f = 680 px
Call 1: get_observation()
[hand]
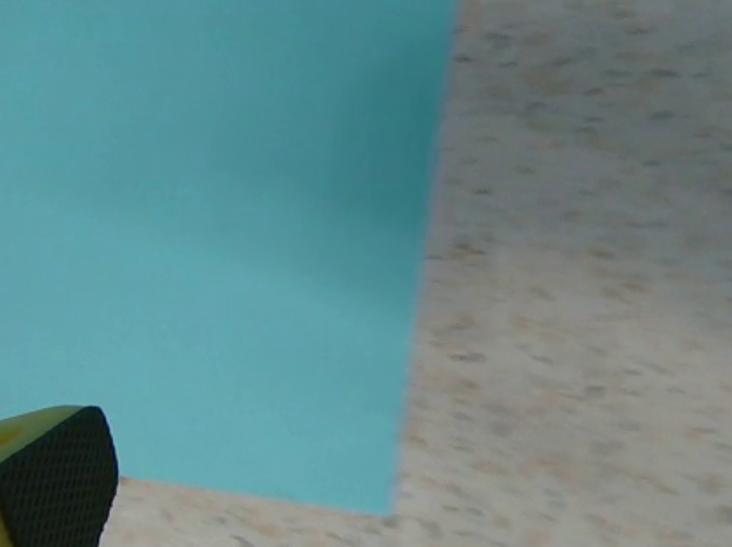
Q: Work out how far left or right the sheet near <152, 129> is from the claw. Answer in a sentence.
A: For the fingers to line up with the sheet near <152, 129>, the hand should shift 7.6 cm to the left.
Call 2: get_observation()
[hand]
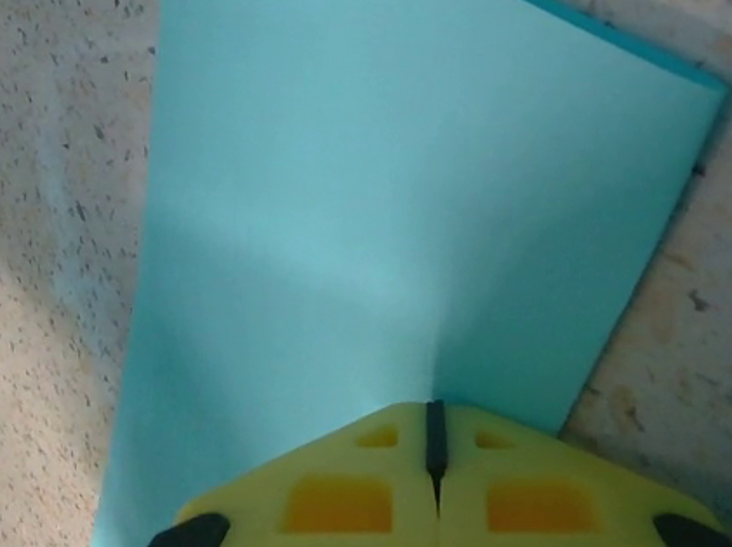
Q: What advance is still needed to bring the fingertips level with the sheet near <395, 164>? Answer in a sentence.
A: Counting only the direction the gripper points, the sheet near <395, 164> is ahead of the jaw tips by 1.4 cm.
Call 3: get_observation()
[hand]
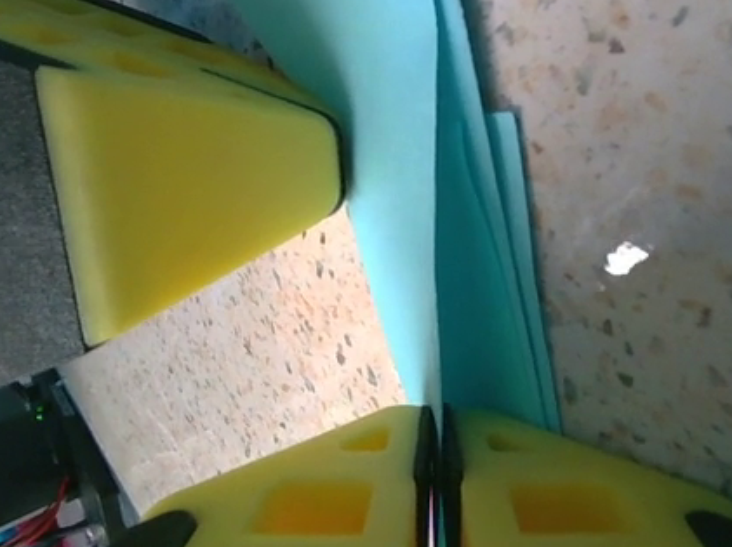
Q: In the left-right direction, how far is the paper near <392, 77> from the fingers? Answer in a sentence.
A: To line the gripper up with the paper near <392, 77>, it needs to move 0.6 cm to the left.
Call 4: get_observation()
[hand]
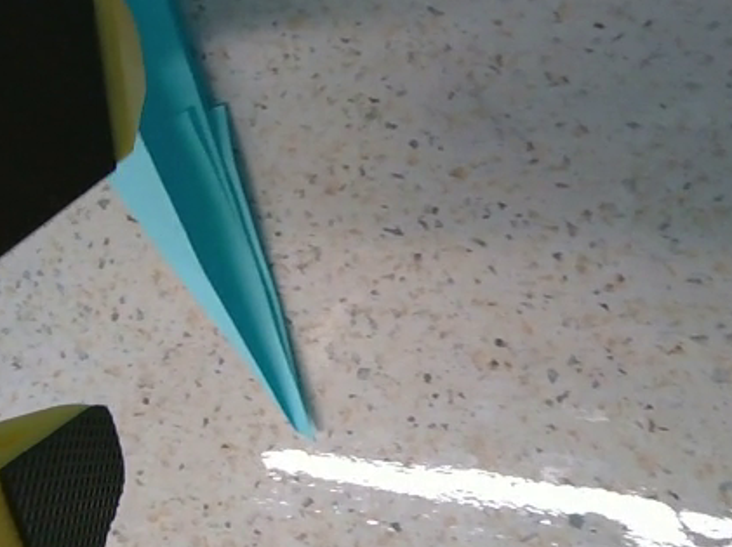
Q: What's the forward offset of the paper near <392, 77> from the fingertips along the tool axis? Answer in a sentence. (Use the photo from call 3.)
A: In the gripper's forward direction, the gap from the tips to the paper near <392, 77> measures 1.8 cm.
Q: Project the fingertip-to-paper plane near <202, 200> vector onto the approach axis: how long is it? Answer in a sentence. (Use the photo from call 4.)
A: The along-axis distance from the fingertips to the paper plane near <202, 200> works out to 10.0 cm.
